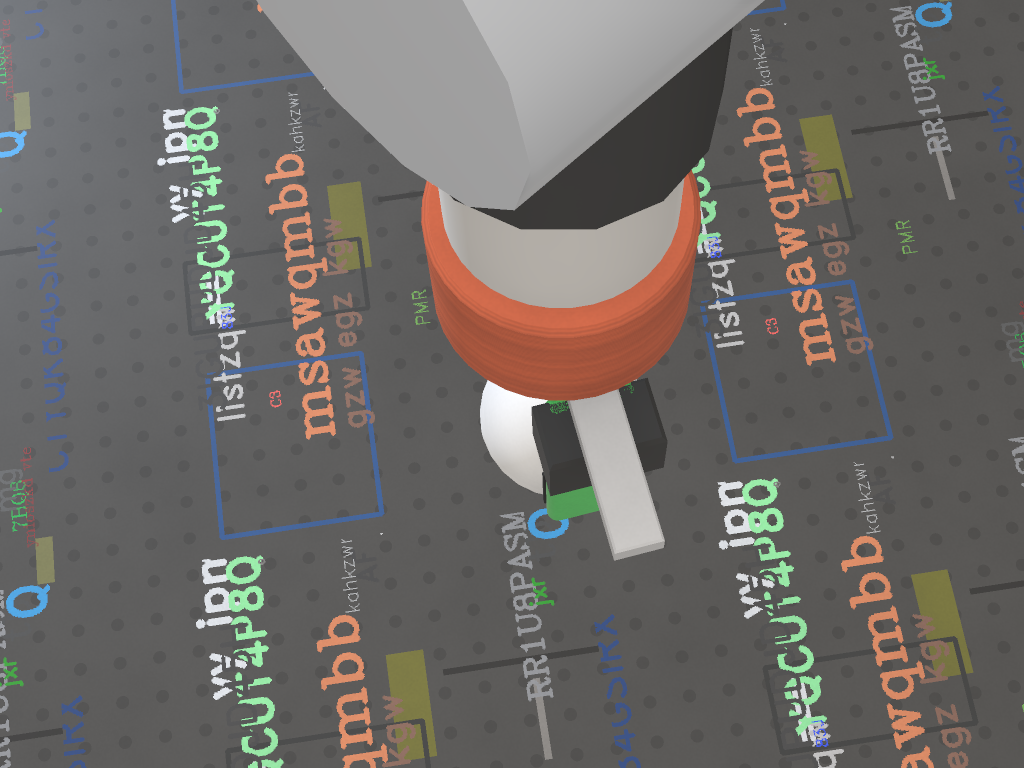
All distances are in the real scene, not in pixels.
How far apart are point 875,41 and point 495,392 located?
268mm

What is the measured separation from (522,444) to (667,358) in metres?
0.159

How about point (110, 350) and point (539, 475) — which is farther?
point (110, 350)

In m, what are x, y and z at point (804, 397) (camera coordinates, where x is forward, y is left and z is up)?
(0.585, -0.100, -0.005)

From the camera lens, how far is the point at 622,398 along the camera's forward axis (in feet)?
1.254

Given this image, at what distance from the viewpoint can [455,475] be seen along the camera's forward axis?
576 millimetres

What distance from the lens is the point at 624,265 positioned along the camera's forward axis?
33.1 cm

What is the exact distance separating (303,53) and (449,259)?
8.6cm

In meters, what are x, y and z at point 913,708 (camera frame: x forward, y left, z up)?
(0.545, -0.128, -0.103)

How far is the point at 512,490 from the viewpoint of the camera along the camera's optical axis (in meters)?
0.574

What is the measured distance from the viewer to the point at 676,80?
0.874ft

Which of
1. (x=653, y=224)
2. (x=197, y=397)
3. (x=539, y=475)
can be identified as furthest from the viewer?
(x=197, y=397)

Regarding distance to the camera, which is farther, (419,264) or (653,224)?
(419,264)

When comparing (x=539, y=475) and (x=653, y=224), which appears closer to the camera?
(x=653, y=224)

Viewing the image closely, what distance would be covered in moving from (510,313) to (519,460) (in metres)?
0.107

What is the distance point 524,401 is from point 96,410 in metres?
0.207

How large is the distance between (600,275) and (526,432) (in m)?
0.116

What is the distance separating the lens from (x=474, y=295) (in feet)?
1.136

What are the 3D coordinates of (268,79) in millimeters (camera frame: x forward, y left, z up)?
(635, 90, 113)

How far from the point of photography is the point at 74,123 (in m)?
0.630

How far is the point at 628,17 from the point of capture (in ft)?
0.725

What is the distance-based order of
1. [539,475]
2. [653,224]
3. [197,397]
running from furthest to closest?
[197,397]
[539,475]
[653,224]

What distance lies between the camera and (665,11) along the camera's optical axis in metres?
0.226
